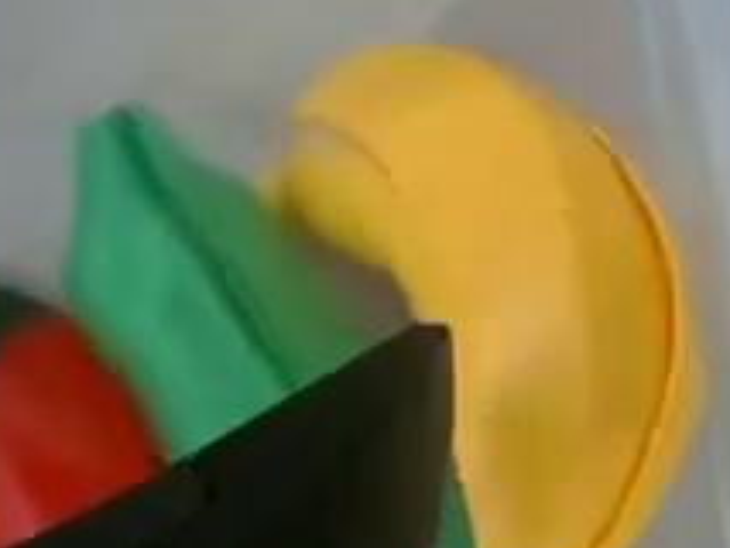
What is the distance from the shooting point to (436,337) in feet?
0.34

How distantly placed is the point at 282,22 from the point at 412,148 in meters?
0.06

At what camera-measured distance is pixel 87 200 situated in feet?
0.55

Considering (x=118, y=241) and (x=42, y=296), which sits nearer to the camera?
(x=118, y=241)

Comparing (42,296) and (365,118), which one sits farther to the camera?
(42,296)

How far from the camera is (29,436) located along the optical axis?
6.30 inches

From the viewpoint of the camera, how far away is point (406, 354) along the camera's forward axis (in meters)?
0.10

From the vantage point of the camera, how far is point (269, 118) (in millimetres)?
194

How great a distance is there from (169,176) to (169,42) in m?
0.04

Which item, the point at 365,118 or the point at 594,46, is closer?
the point at 365,118

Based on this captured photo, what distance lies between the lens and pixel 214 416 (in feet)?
0.51

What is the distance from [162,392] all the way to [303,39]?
0.07 metres

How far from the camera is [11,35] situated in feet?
0.64

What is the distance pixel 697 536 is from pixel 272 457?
13.0 centimetres

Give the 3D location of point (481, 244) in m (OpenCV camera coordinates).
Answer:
(0.015, -0.004, 0.142)

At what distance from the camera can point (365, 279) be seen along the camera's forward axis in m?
0.16

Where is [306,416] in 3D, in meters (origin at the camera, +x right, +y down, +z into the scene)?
(-0.004, 0.010, 0.087)

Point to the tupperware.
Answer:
[697,66]
